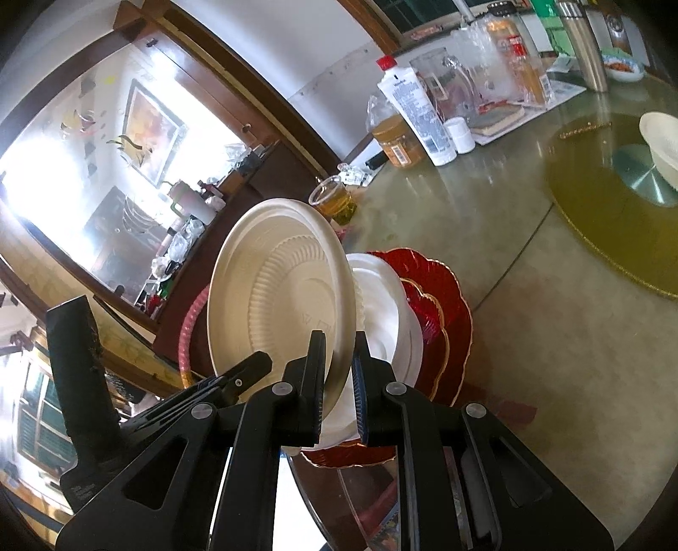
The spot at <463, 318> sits 15.9 cm from the camera.
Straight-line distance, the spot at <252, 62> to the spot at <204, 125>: 57.7 cm.
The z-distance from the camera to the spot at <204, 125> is 133.0 cm.
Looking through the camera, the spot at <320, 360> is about 10.1 cm away.
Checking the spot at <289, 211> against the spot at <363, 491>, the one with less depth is the spot at <289, 211>.
